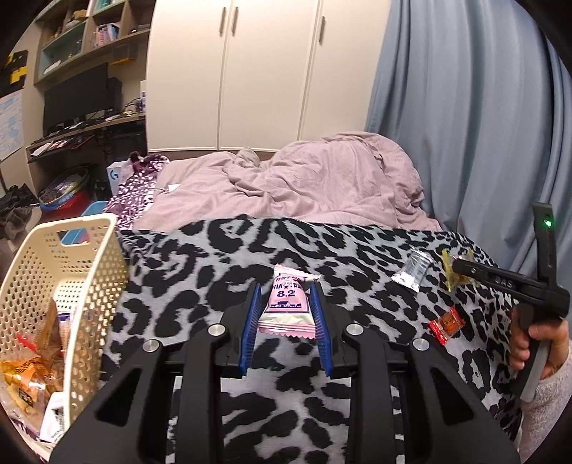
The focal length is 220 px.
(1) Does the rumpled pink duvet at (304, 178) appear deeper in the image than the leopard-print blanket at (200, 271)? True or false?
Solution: True
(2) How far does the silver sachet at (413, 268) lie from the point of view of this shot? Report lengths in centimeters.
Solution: 27.1
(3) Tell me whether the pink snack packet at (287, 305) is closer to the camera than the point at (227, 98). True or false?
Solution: True
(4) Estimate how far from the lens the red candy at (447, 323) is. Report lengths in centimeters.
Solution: 19.8
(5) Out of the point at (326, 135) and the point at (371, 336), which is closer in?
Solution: point at (371, 336)
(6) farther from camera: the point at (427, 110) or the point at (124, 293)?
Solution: point at (427, 110)
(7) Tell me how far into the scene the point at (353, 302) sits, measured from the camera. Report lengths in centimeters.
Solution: 22.7
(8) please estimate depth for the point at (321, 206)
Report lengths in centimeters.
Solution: 70.8
